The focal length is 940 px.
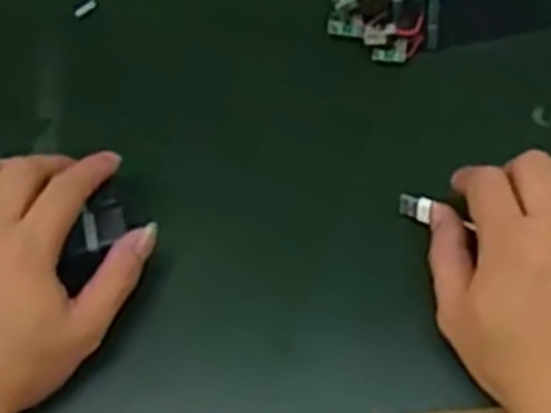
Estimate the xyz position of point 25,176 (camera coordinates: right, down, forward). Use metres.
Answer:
(-0.133, -0.016, 0.513)

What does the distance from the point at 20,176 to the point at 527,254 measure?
26.8 cm

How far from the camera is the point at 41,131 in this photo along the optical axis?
590 mm

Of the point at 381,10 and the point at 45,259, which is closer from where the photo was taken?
the point at 45,259

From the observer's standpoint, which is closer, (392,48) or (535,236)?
(535,236)

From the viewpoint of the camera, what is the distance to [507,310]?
1.474 feet

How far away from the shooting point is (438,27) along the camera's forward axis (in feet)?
1.924

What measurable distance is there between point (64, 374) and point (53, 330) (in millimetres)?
28

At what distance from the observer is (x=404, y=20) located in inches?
23.50

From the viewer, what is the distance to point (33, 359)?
18.57 inches

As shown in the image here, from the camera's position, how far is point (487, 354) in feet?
1.498

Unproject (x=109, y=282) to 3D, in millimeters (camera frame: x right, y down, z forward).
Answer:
(-87, 40, 498)

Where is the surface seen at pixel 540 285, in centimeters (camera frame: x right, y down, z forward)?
(12.6, 3.8, 44.2)

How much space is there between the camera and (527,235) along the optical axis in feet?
1.466

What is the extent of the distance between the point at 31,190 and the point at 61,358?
3.55 inches

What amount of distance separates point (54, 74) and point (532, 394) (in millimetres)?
366

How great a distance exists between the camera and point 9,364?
18.27 inches

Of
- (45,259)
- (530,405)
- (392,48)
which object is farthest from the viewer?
(392,48)

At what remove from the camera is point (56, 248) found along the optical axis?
1.624 ft

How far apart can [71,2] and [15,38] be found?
44mm

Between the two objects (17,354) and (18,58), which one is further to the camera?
(18,58)

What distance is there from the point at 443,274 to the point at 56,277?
0.198 meters

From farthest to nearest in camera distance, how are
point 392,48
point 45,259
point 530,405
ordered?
point 392,48 → point 45,259 → point 530,405
